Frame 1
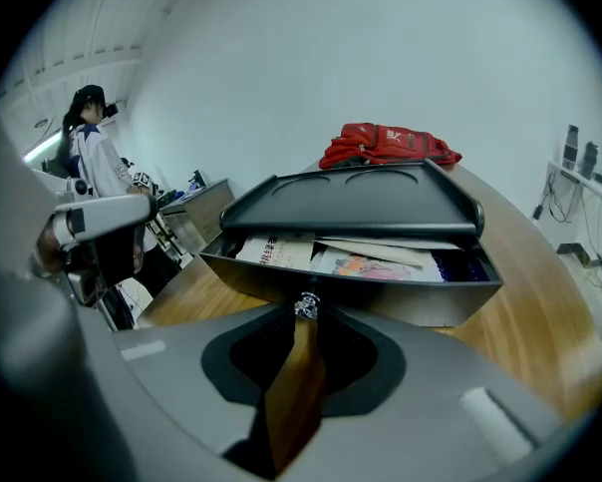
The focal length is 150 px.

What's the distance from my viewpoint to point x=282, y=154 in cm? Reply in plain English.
Roughly 89.5 cm from the viewpoint.
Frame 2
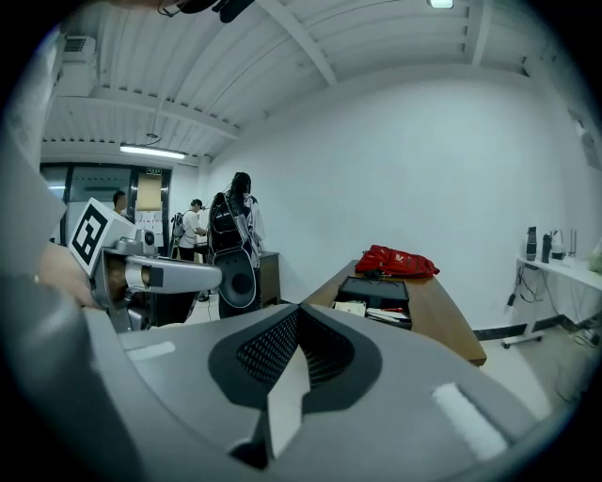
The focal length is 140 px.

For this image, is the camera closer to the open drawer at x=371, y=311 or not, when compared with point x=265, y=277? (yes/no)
yes
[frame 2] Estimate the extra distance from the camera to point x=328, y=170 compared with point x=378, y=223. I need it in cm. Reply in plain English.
I'd say 20.4 cm.
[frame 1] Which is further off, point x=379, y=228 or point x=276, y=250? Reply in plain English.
Farther: point x=276, y=250
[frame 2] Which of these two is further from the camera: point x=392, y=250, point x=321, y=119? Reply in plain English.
It would be point x=321, y=119.
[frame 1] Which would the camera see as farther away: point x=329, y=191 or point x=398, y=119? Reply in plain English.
That's point x=398, y=119.
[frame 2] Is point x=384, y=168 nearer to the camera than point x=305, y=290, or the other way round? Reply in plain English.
Point x=384, y=168 is nearer.
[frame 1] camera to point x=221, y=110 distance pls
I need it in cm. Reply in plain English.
I'd say 82.1 cm.
